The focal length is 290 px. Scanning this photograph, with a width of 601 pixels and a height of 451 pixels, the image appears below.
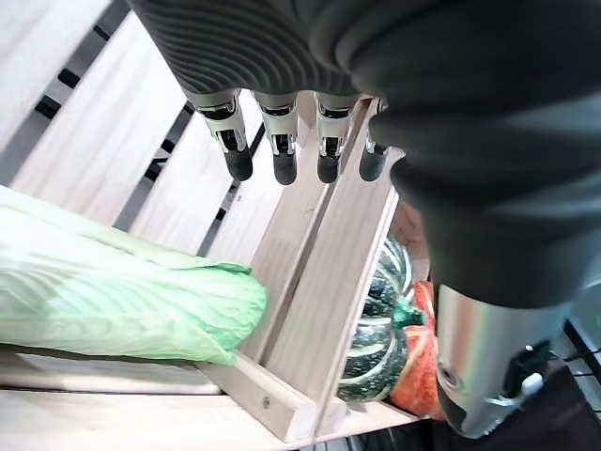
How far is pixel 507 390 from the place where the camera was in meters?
0.06

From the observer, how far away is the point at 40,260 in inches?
5.33

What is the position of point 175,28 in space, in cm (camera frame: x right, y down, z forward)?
(-2.9, -4.8, 6.7)

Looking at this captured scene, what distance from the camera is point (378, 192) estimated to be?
0.28m

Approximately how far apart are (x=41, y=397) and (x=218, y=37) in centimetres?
16.2

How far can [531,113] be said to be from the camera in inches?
1.61

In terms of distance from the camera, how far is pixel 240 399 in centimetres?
22.4

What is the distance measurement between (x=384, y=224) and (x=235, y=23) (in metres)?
0.23

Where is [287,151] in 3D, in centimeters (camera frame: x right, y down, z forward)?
(-0.9, -4.7, 15.3)

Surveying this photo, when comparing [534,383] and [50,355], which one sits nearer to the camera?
[534,383]

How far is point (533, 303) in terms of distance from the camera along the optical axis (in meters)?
0.05

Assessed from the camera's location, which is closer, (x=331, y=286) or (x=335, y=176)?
(x=335, y=176)

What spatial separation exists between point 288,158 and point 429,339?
0.40m

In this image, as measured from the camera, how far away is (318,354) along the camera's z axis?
0.24 meters

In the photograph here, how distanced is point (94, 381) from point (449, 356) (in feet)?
0.57

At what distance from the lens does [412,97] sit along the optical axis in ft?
0.16

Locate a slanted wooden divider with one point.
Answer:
[320,310]

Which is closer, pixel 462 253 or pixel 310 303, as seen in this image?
pixel 462 253
